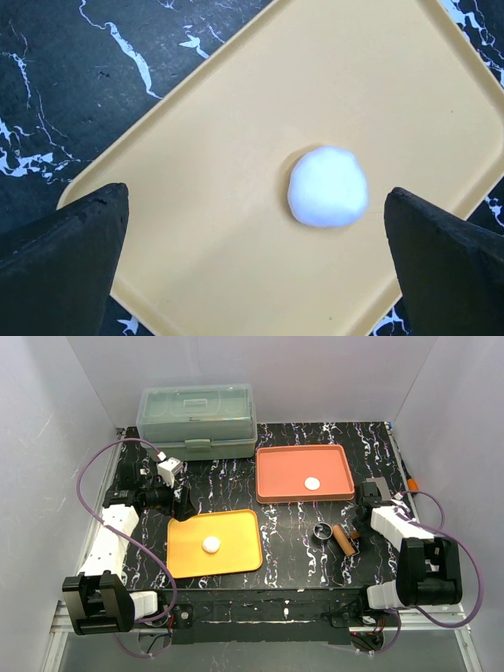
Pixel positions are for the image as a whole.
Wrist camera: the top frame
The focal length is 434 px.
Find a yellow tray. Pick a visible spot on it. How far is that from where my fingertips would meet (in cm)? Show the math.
Where the fingertips would meet: pixel (254, 193), depth ≈ 14.9 cm
Yellow tray: pixel (225, 138), depth ≈ 29.1 cm
Forward = object depth - fingertip depth = 29.1 - 14.9 = 14.2 cm
Right of the fingertips ≈ -2.2 cm
Down from the fingertips ≈ -2.0 cm
Distance = √(forward² + right² + down²) = √(14.2² + (-2.2)² + (-2.0)²) = 14.5 cm
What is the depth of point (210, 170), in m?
0.288
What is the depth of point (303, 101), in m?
0.306
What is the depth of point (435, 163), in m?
0.337
